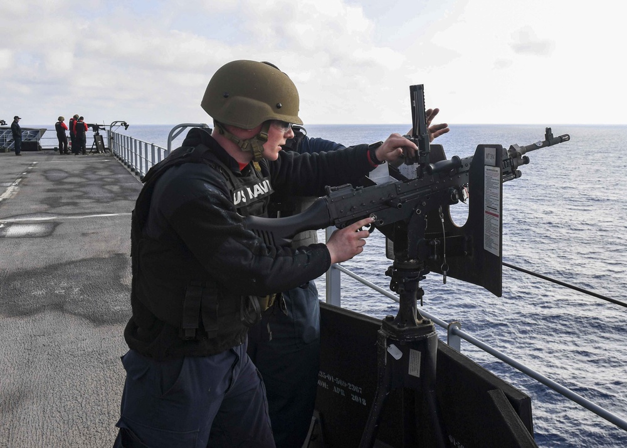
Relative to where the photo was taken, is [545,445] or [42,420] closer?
[42,420]

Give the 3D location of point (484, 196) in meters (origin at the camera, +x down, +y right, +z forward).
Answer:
(-0.11, 0.70, 2.31)

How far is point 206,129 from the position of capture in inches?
91.4

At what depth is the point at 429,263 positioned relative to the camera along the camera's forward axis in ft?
8.29

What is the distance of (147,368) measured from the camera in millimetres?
2236

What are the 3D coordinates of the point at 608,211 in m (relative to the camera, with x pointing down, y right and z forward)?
(-1.18, 27.12, 52.03)

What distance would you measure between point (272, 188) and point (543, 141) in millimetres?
1403

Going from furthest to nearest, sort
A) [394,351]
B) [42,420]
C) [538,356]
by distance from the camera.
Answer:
[538,356] > [42,420] > [394,351]

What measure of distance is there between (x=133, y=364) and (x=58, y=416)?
1.81 m

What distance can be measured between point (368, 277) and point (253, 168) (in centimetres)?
2346

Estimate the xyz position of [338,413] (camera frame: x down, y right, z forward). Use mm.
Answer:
(1091, 142, 3256)

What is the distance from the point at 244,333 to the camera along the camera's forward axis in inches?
92.0

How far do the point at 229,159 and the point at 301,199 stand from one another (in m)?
0.88

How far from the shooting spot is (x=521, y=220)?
4644cm

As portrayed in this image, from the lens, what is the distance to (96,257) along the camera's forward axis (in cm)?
783

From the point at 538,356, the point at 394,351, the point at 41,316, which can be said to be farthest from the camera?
the point at 538,356

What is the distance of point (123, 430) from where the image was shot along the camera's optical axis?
2.23 meters

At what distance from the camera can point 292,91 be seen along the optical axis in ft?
7.85

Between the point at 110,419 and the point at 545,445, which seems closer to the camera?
the point at 110,419

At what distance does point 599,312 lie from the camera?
100ft

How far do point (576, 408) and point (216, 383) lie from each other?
24218 mm

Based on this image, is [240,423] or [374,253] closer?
[240,423]

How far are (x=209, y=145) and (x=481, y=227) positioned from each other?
1170 millimetres
